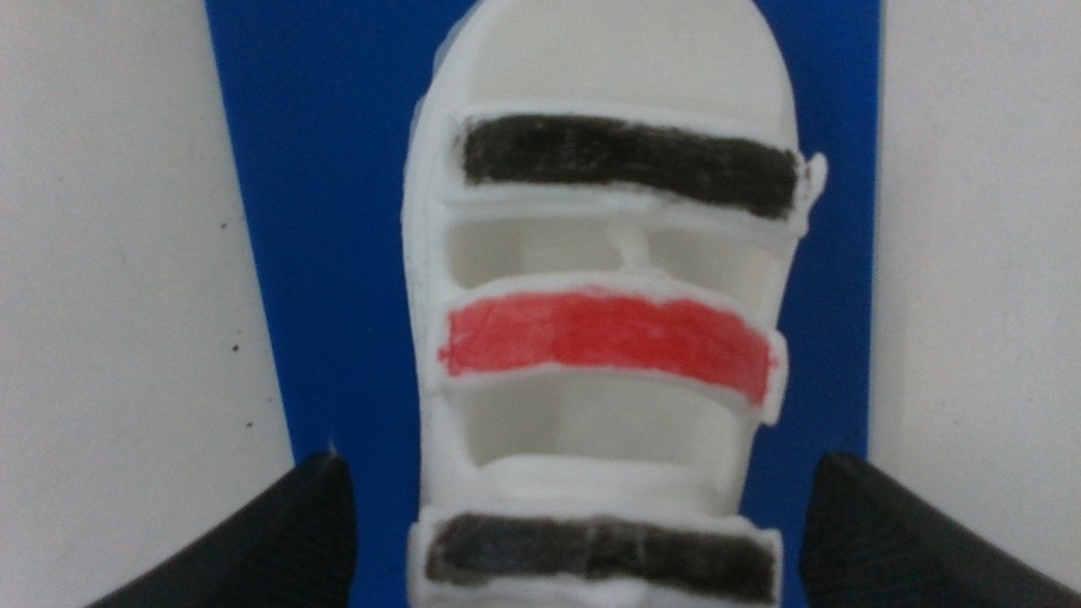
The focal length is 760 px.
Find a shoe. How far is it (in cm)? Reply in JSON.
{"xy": [610, 338], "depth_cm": 8.7}
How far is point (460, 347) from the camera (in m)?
0.090
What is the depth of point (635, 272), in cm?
9.0
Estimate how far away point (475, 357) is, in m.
0.089
